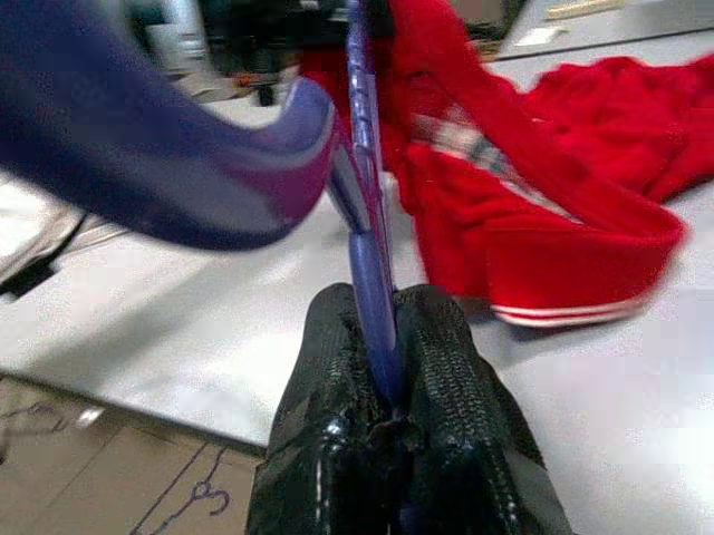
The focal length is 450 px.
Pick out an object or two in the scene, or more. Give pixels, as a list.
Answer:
- hanger (375,255)

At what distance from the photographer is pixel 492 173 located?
254 mm

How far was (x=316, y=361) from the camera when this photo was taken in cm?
6.7

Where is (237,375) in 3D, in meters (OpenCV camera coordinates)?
(-0.073, 0.068, 0.275)

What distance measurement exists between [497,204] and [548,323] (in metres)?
0.07

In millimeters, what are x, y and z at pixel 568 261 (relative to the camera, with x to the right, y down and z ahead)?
(104, -1, 222)

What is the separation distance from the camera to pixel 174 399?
271mm

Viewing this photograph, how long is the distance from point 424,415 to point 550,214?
0.649ft

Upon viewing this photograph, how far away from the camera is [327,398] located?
6.1 centimetres

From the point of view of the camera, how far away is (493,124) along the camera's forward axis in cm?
23.6

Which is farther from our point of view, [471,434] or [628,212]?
[628,212]

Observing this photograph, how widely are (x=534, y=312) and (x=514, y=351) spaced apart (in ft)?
0.08

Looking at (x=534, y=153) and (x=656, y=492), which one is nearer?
(x=656, y=492)

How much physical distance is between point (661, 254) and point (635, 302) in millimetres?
27

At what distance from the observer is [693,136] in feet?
1.01

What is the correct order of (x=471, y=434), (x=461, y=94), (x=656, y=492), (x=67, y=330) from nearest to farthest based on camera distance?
(x=471, y=434)
(x=656, y=492)
(x=461, y=94)
(x=67, y=330)

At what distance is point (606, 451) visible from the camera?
187mm

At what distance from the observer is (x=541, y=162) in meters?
0.24
